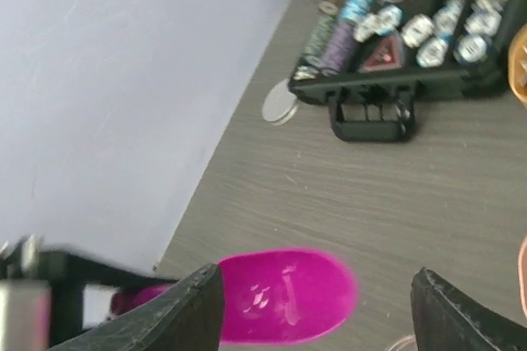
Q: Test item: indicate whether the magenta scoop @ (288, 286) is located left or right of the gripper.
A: Left
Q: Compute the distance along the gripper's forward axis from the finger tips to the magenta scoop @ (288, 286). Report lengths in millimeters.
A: About 68 mm
